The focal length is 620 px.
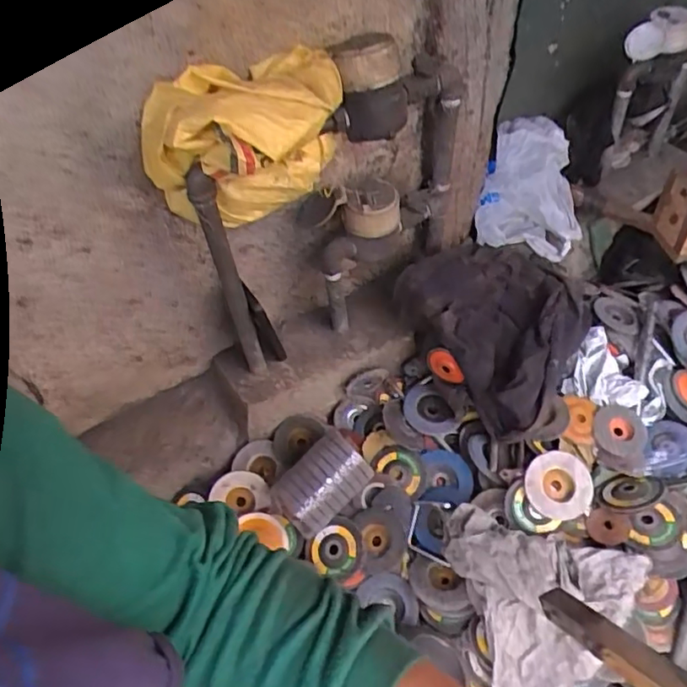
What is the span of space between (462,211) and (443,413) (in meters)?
0.388

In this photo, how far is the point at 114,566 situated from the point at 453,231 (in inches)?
39.63

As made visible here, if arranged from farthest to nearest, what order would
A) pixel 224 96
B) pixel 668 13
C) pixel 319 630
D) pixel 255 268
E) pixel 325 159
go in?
pixel 668 13
pixel 255 268
pixel 325 159
pixel 224 96
pixel 319 630

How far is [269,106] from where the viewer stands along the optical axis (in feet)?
2.208

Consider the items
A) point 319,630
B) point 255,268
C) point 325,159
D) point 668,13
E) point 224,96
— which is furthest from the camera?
point 668,13

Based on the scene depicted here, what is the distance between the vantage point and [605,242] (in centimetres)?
129.0

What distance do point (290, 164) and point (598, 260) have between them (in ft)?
2.625

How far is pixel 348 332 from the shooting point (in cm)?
110.8

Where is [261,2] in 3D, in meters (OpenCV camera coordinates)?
(-0.096, -0.399, 0.724)

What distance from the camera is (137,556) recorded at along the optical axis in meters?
0.319

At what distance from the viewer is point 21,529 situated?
261mm

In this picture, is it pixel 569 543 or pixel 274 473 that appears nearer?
pixel 569 543

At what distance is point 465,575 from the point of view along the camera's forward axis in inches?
34.12

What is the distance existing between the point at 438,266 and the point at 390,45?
1.190 ft

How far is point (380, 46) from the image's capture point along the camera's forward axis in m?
0.721

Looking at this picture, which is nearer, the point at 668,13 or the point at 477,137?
the point at 477,137

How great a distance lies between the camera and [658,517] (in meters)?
0.898

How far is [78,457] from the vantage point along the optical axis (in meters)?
0.317

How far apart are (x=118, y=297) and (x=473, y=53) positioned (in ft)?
2.062

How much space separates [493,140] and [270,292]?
0.461m

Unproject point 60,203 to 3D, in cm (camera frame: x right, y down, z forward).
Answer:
(-33.6, -16.6, 73.4)

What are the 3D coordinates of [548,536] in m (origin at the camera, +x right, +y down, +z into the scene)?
(0.288, 0.271, 0.871)

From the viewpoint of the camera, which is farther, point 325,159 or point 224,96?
point 325,159
